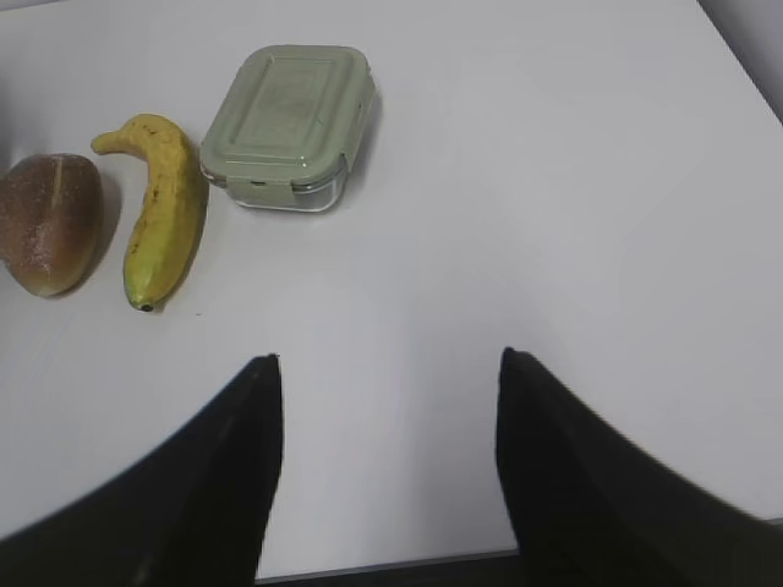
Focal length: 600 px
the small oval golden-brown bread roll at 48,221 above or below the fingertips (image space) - above
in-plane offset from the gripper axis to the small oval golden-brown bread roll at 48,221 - left 22.1 centimeters, then down 6.4 centimeters
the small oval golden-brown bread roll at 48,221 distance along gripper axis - 28.7 centimeters
